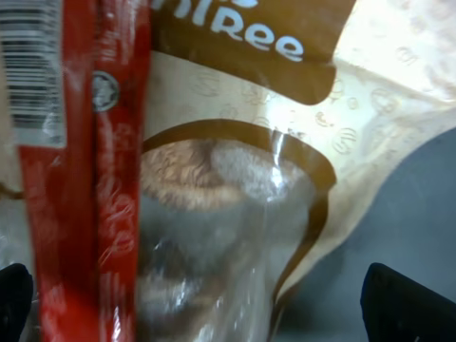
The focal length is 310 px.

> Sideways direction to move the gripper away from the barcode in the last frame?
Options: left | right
right
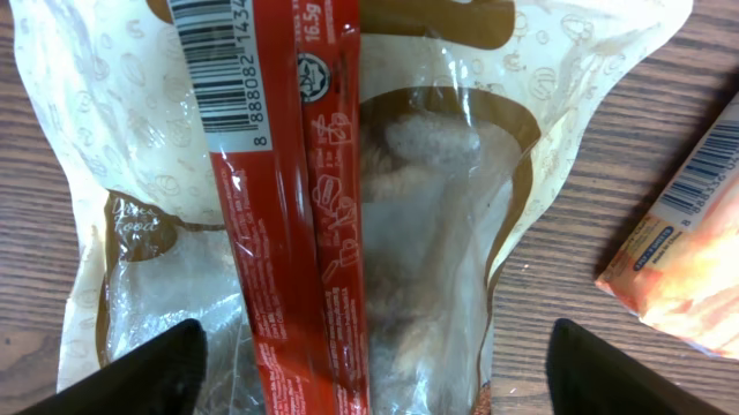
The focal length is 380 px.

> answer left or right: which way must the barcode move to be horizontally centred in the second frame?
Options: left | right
right
